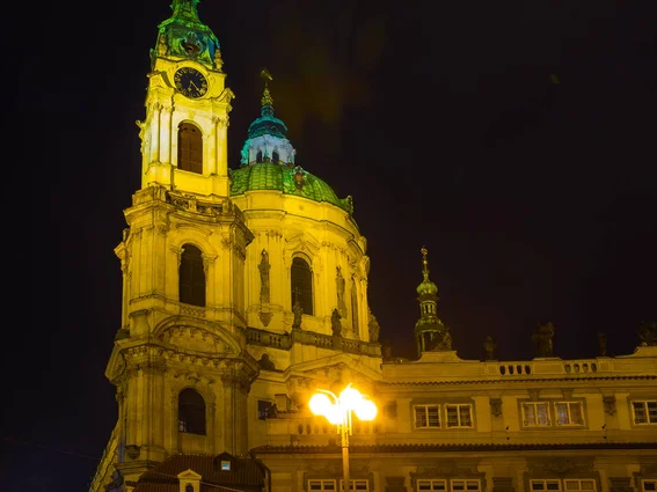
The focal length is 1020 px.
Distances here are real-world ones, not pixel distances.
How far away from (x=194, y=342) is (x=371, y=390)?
13005mm

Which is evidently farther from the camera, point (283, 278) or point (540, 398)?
point (283, 278)

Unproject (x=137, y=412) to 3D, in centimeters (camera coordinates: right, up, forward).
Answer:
(-1017, -888, 5412)

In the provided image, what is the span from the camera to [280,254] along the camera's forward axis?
72018 mm

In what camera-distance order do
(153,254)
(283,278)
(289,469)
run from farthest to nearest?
(283,278), (153,254), (289,469)

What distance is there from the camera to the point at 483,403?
48.7 meters

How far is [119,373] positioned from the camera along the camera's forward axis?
191 feet

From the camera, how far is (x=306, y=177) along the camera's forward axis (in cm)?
7788

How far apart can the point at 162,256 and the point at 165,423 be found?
33.4ft

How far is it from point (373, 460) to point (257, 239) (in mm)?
29955

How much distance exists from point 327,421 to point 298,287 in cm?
2628

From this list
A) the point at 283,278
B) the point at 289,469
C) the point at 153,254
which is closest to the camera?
the point at 289,469

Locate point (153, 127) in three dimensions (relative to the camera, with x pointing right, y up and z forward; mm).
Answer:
(-11055, 7467, 64245)

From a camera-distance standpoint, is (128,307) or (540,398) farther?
(128,307)

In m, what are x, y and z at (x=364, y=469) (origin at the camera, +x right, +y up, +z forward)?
(1.57, -9.80, 44.49)

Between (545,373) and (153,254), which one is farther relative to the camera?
(153,254)

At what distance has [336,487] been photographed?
43.8 metres

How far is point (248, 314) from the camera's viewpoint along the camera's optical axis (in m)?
69.0

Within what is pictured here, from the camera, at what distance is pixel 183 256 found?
200ft

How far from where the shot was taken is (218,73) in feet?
222

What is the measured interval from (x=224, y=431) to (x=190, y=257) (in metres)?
11.1

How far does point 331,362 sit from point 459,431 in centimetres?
1104

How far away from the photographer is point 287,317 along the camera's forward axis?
69765mm
